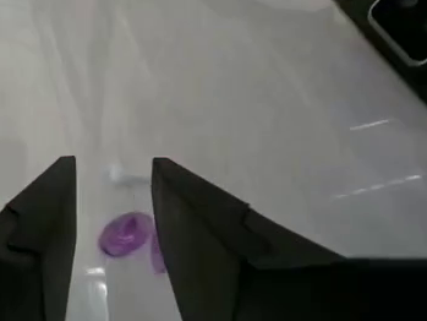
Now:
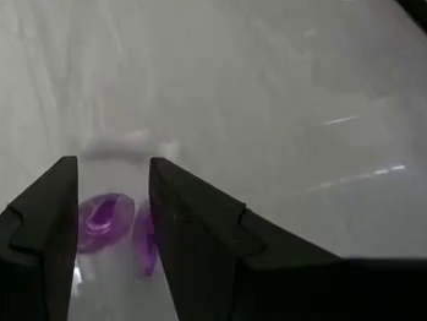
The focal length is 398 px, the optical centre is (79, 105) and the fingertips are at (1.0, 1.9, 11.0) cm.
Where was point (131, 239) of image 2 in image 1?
[150, 247]
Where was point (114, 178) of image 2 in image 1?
[137, 200]
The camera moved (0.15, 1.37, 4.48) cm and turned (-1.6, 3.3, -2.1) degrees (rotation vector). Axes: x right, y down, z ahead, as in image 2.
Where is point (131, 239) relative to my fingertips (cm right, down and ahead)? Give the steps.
In image 1: (150, 247)
Lens distortion: small
Corrected for the turn = (150, 247) rotated by (1.6, -3.3, 2.1) degrees = (121, 236)
Disparity in x = 121 − 131 = -10 px
Pixels from centre = 121 − 79 = 42 px
Depth = (focal length × move right − pixels from centre × move ahead) ÷ disparity = (398 × 0.15 − 42 × 4.48) ÷ (-10) = (59.7 − 188.16) ÷ (-10) = -128.46 ÷ (-10) = 12.8 cm
Right of the camera = (x − centre x) × depth ÷ focal length = (131 − 79) × 12.8 ÷ 398 = 1.7 cm
Down from the camera = (y − centre y) × depth ÷ focal length = (239 − 105) × 12.8 ÷ 398 = 4.3 cm
From the fingertips = (right, down, depth) − fingertips = (1.7, 4.3, 12.8) − (1.0, 1.9, 11.0) = (0.7, 2.4, 1.8) cm
Between the fingers? no
